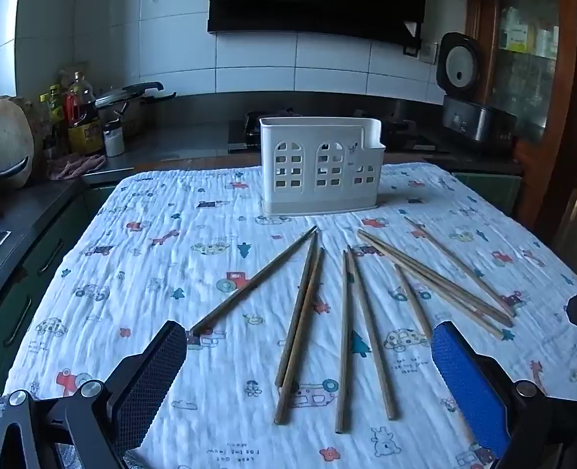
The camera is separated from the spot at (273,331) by twenty-eight centimetres.
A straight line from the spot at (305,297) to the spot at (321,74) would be one hundred fifteen centimetres long.
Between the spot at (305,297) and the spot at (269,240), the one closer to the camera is the spot at (305,297).
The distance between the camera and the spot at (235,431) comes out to nineteen centimetres.
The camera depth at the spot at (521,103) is ninety-six centimetres.
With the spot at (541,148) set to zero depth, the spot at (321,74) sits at thirty-two centimetres.
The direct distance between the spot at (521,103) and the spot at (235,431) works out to one hundred fifty-one centimetres.
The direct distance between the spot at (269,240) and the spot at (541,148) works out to one hundred sixteen centimetres.
